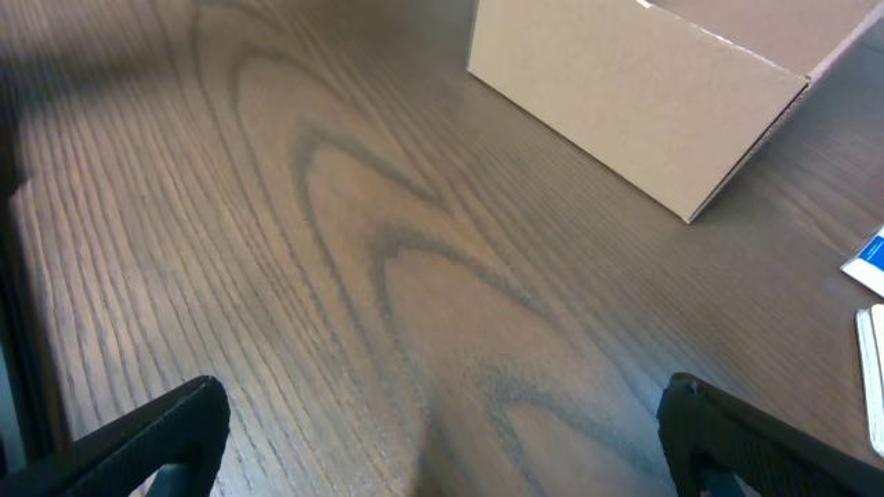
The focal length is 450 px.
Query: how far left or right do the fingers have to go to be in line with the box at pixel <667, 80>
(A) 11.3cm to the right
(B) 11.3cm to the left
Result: A
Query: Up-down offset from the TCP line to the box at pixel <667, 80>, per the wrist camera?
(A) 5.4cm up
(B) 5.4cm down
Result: A
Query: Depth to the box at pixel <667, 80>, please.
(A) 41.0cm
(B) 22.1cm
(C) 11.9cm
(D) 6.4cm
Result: B
